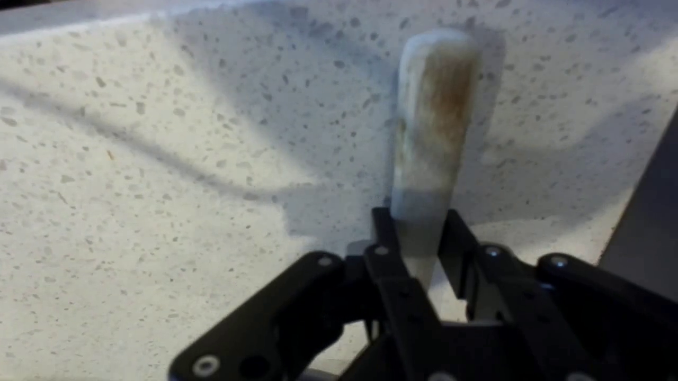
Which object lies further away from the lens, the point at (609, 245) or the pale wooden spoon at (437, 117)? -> point at (609, 245)
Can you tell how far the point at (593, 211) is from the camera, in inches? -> 7.6
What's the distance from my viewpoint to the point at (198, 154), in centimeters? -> 14.4
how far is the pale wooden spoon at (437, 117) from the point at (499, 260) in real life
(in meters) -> 0.049
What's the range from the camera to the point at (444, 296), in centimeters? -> 22.6
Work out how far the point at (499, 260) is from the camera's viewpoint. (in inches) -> 4.8
